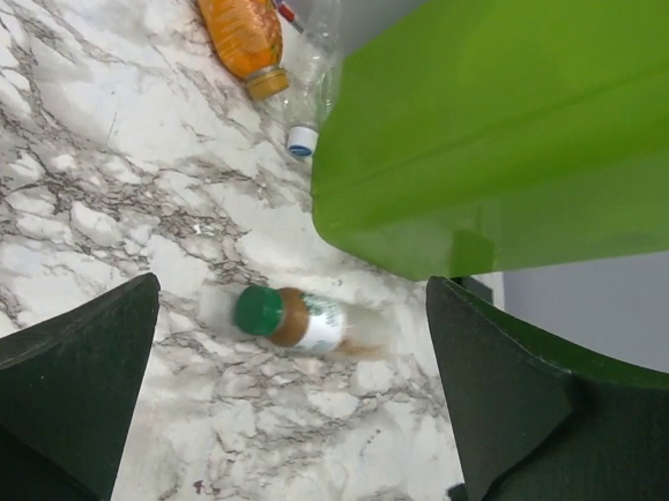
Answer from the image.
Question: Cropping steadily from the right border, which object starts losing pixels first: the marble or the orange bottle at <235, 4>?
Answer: the orange bottle

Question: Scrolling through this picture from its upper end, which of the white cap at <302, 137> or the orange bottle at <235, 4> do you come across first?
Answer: the orange bottle

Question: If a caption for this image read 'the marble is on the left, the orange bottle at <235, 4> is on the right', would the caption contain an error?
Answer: no

